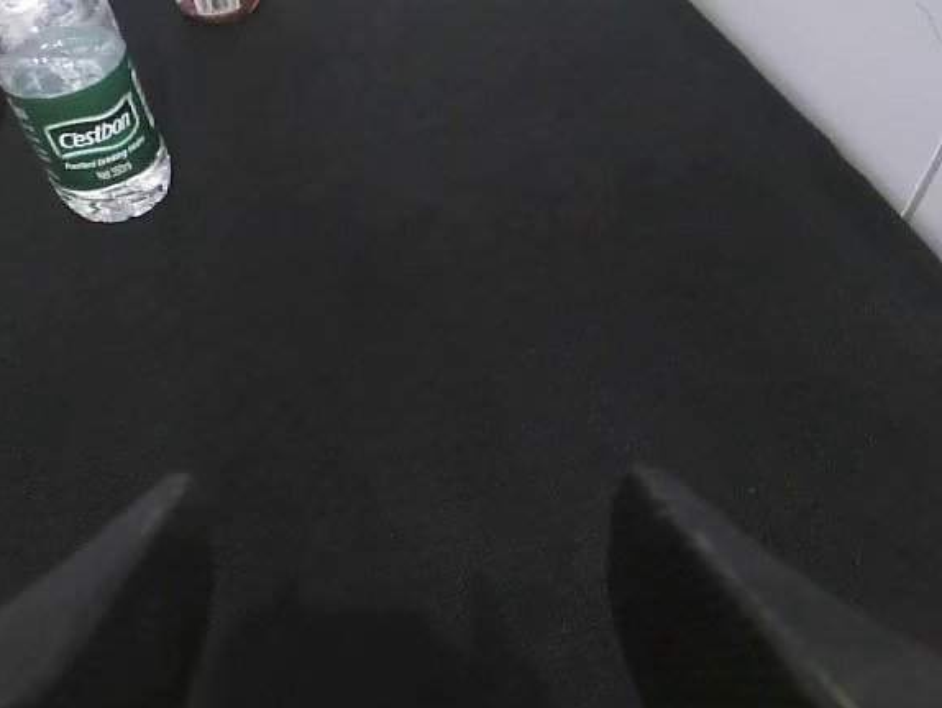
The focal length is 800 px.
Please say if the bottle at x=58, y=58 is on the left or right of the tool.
left

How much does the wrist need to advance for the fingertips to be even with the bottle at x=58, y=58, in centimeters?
26.3

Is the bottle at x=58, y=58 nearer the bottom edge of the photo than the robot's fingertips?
no

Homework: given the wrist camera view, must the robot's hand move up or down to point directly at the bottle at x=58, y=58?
up

